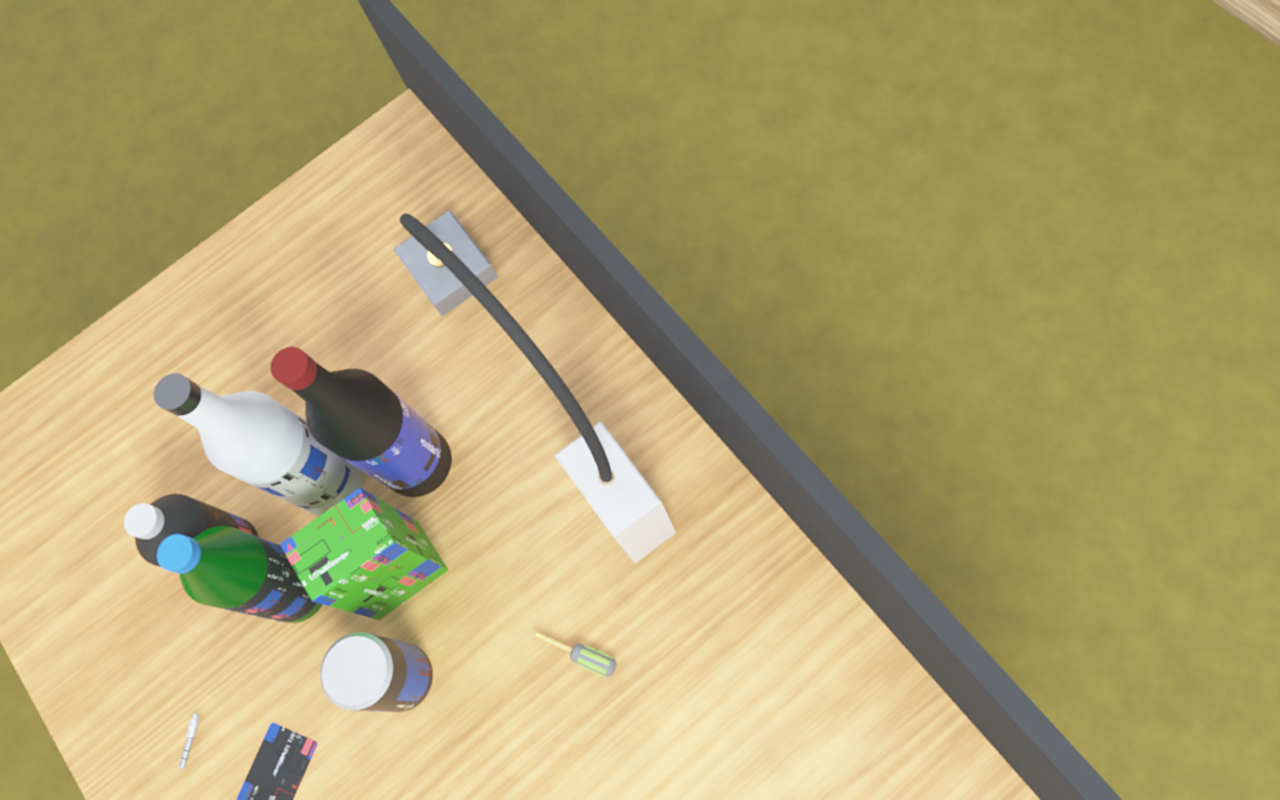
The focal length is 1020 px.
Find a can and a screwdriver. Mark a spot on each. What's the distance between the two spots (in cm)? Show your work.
Can: at (375, 674), depth ≈ 88.2 cm
Screwdriver: at (585, 656), depth ≈ 96.7 cm
Difference in the image plane ≈ 17.8 cm
Depth difference = 96.7 - 88.2 = 8.5 cm
Total distance = √(difference in the image plane² + depth difference²) = √(17.8² + 8.5²) = 19.7 cm
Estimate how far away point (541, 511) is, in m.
1.035
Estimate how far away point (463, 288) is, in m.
1.095
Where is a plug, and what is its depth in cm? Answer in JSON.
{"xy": [189, 739], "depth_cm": 99.9}
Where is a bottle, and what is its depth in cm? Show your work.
Position in the image: (261, 444)
Edges: (238, 477), (276, 401)
Apparent size = √((276 - 238)² + (477 - 401)²) = 85 px
Real size ≈ 7.3 cm
Depth = focal length · real size / apparent size = 1020 · 7.3 / 85 = 87.6 cm
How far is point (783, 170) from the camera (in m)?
2.021
